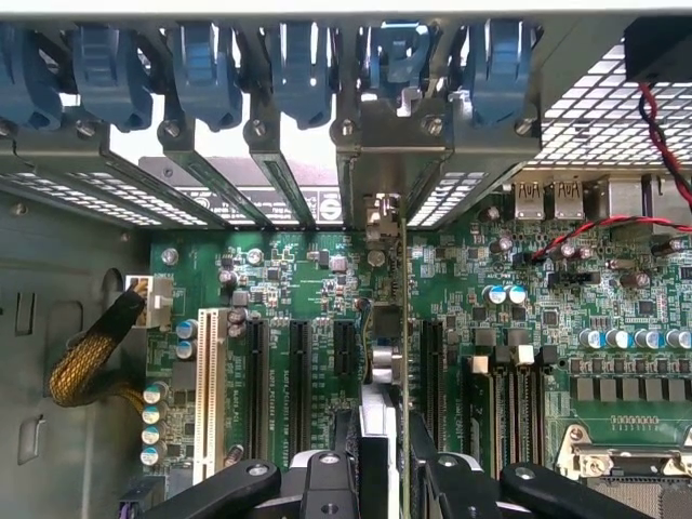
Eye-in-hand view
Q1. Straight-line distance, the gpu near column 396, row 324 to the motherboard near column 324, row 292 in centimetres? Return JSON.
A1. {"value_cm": 7.0}

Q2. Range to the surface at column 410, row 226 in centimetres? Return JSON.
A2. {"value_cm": 19.4}

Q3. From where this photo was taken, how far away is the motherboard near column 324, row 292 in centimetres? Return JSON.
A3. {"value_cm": 20.6}

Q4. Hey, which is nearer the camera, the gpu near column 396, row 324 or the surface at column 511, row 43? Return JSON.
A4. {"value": "surface at column 511, row 43"}

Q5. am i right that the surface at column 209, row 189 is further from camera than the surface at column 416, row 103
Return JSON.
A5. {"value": true}

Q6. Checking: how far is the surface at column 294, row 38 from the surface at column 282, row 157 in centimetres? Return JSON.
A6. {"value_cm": 2.9}

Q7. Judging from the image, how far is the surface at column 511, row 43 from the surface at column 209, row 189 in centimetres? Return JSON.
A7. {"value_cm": 9.5}

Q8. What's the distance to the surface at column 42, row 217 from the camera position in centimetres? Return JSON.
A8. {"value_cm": 14.6}

